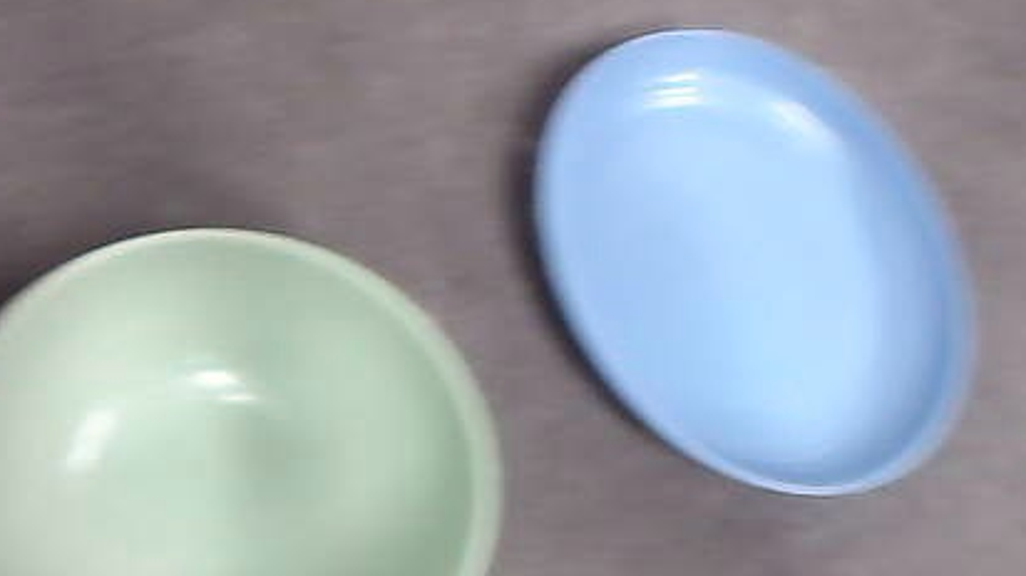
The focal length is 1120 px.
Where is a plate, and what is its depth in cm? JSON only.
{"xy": [753, 254], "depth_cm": 46.6}
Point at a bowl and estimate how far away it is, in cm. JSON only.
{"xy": [219, 477], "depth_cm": 34.7}
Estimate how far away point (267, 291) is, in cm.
33.4
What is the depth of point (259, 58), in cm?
40.1
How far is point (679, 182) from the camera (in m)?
0.464
